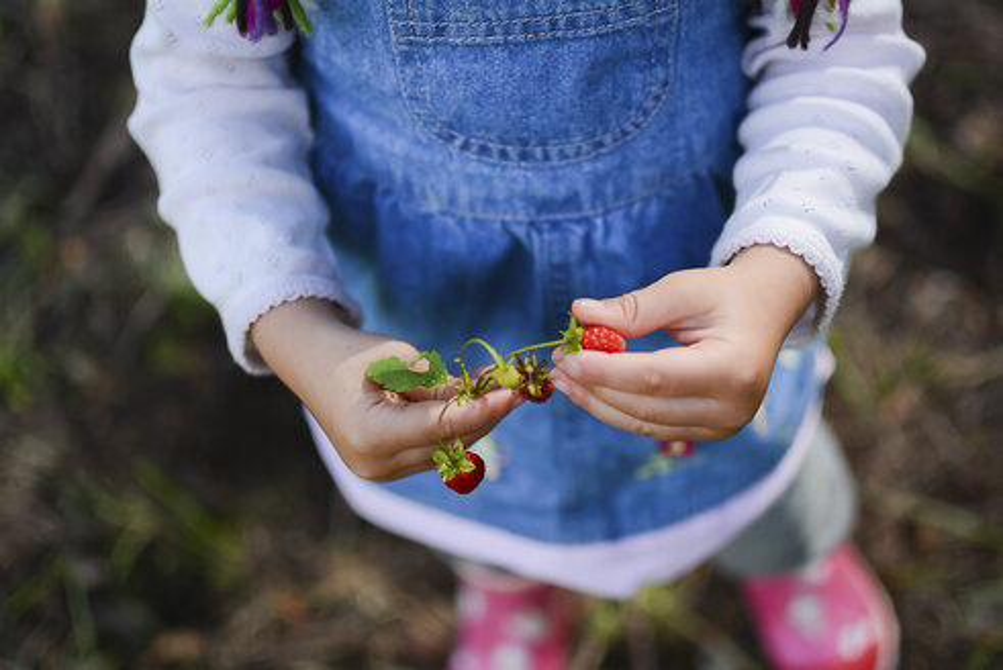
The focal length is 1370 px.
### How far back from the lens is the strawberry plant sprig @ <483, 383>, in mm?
417mm

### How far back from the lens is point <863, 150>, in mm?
467mm

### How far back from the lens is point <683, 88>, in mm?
478mm

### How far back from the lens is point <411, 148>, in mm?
490mm

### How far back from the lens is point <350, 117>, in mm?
503mm

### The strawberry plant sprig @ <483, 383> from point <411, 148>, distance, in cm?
11.3cm

